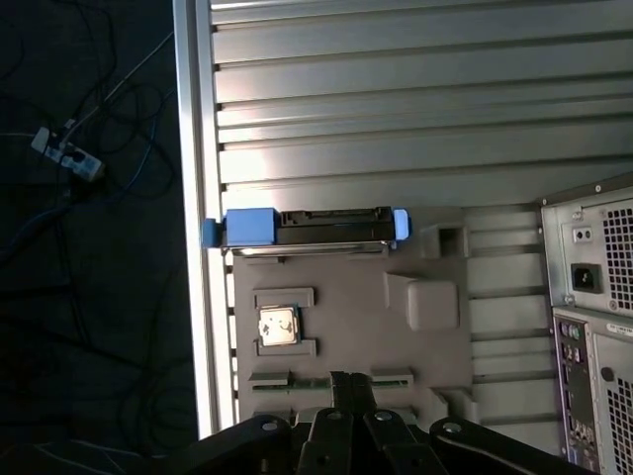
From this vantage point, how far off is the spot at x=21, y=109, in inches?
approx. 49.1 inches
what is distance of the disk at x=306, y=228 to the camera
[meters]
approx. 0.220 meters
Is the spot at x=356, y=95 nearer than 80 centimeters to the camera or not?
yes
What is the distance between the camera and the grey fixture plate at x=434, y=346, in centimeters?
approx. 36.4 centimeters
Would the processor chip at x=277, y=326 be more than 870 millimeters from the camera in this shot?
no
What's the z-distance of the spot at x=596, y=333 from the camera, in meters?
approx. 0.300 meters
